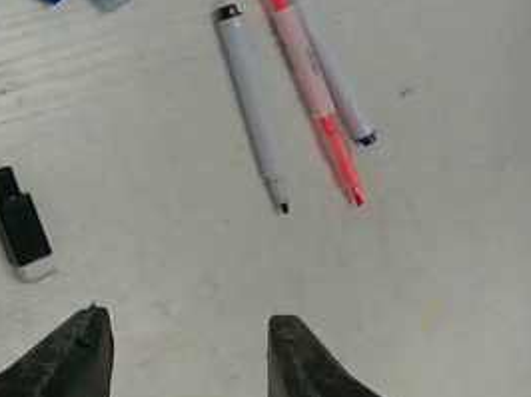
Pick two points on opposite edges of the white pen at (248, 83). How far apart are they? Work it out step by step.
Physical size ≈ 8.7 cm
Edges: (225, 7), (286, 211)
Size in pixels = √((286 − 225)² + (211 − 7)²) = 213 px
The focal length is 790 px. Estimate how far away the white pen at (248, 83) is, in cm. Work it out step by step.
Depth = focal length × physical size ÷ size in pixels = 790 × 8.7 ÷ 213 = 32.3 cm
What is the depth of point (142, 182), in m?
0.30
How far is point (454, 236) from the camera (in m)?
0.39
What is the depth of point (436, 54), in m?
0.38
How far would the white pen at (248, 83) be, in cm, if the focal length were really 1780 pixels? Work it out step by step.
Depth = focal length × physical size ÷ size in pixels = 1780 × 8.7 ÷ 213 = 72.7 cm
